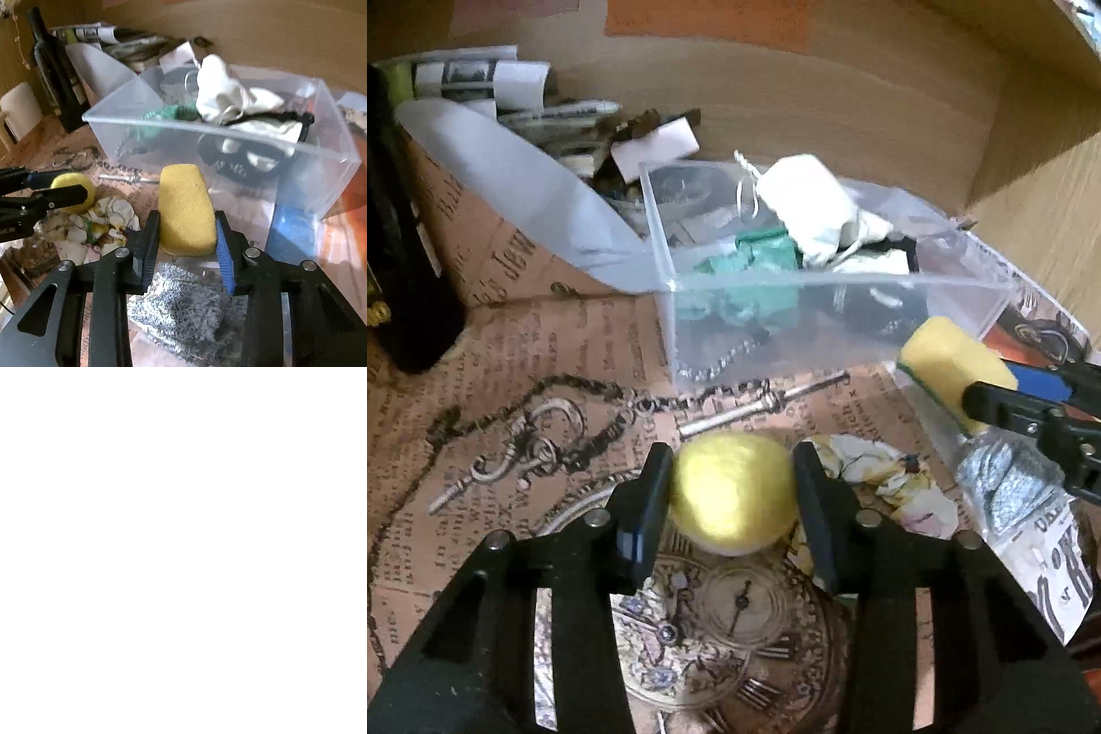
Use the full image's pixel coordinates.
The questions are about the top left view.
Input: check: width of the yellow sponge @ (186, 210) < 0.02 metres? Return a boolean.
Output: false
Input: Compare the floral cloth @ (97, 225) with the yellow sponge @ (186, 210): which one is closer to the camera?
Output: yellow sponge
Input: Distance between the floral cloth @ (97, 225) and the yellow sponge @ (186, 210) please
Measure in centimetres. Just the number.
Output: 9.1
